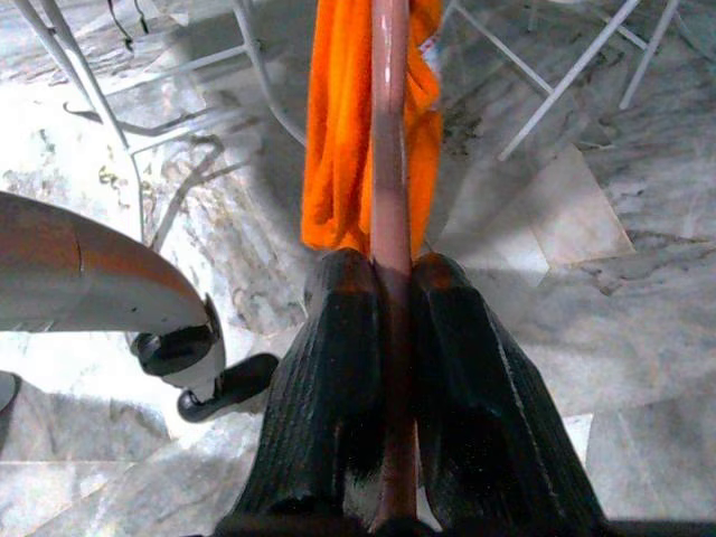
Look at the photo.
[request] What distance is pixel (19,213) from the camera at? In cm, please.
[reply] 31.0cm, roughly.
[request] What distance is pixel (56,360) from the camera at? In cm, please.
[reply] 85.4cm, roughly.
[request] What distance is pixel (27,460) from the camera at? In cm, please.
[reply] 77.1cm, roughly.
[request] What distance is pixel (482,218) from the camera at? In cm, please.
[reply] 98.5cm, roughly.
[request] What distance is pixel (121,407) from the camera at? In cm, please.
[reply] 80.6cm, roughly.
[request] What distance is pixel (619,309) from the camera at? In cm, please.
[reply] 87.9cm, roughly.
